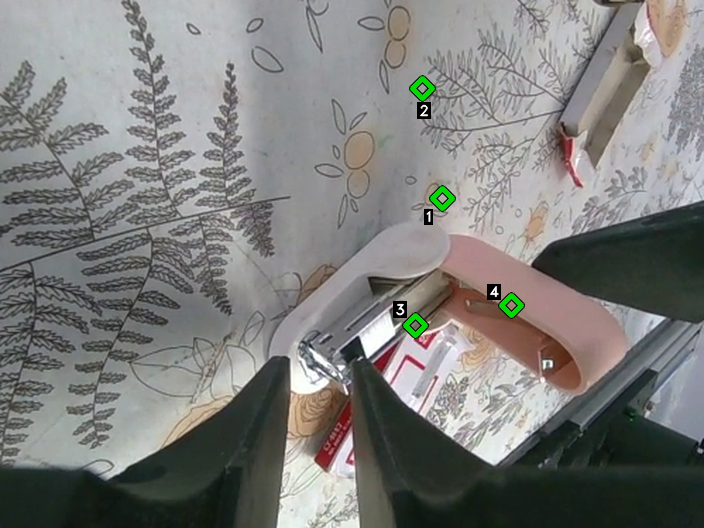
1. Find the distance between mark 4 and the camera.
144mm
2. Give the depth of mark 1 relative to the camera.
200mm
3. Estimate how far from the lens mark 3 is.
172mm
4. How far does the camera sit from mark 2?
175mm
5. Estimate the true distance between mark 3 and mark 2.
74mm
